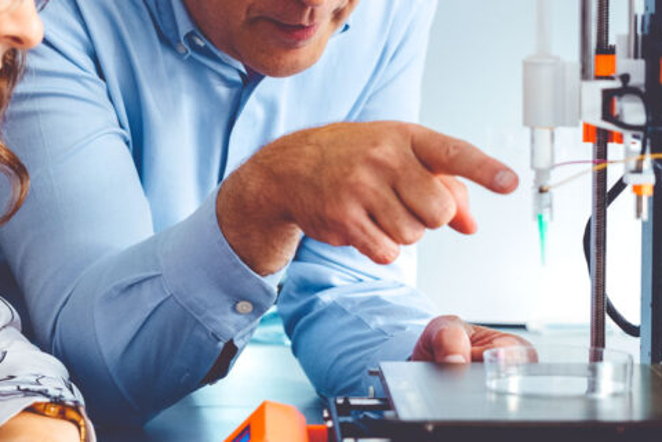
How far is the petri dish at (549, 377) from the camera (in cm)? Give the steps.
Opposite edges: (484, 370), (631, 375)
Real size ≈ 12.4 cm
Apparent size = √((631 - 484)² + (375 - 370)²) = 147 px
Focal length ≈ 1140 px
Depth = focal length × real size / apparent size = 1140 × 12.4 / 147 = 96.2 cm
